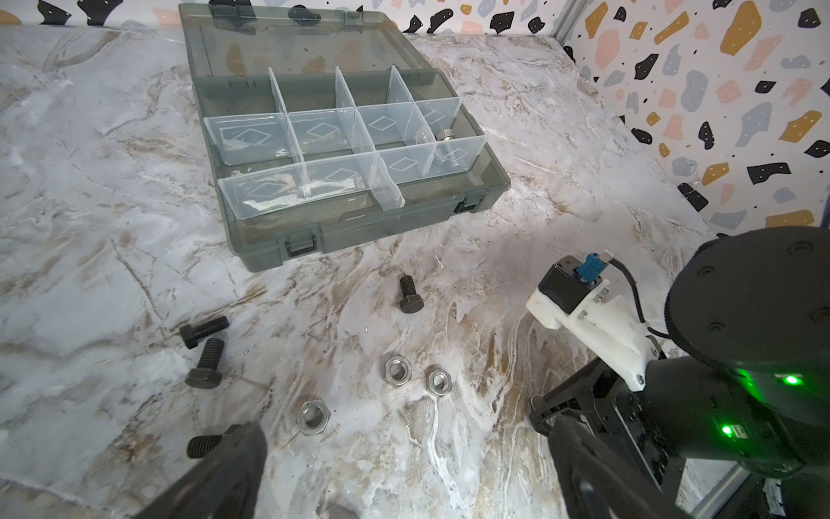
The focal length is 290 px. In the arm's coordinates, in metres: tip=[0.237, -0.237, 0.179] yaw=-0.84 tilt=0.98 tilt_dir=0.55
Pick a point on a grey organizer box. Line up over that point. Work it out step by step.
Grey organizer box: at (344, 184)
Spot straight below the gripper: (358, 434)
Gap right in the image ≈ -0.035 m
Gap up in the image ≈ 0.225 m
Image right, in the arm's axes = (cos(yaw), sin(yaw)) = (cos(-0.84), sin(-0.84)) = (0.667, -0.745)
Image up, in the arm's axes = (-sin(yaw), cos(yaw)) = (0.745, 0.667)
Move = gap right * image right + gap up * image up = -0.035 * (0.667, -0.745) + 0.225 * (0.745, 0.667) = (0.144, 0.176) m
Target = tip + move = (0.237, -0.237) + (0.144, 0.176) = (0.381, -0.061) m
Length of the move = sqrt(0.144^2 + 0.176^2) = 0.227 m
Lined up already (within 0.02 m)? 0.227 >= 0.02, so no
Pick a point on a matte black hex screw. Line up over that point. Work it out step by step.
Matte black hex screw: at (410, 303)
Spot straight below the gripper: (358, 434)
Gap right in the image ≈ 0.040 m
Gap up in the image ≈ 0.103 m
Image right, in the arm's axes = (cos(yaw), sin(yaw)) = (cos(-0.84), sin(-0.84)) = (0.667, -0.745)
Image up, in the arm's axes = (-sin(yaw), cos(yaw)) = (0.745, 0.667)
Move = gap right * image right + gap up * image up = 0.040 * (0.667, -0.745) + 0.103 * (0.745, 0.667) = (0.103, 0.039) m
Target = tip + move = (0.237, -0.237) + (0.103, 0.039) = (0.340, -0.198) m
Length of the move = sqrt(0.103^2 + 0.039^2) = 0.110 m
Lined up already (within 0.02 m)? 0.110 >= 0.02, so no
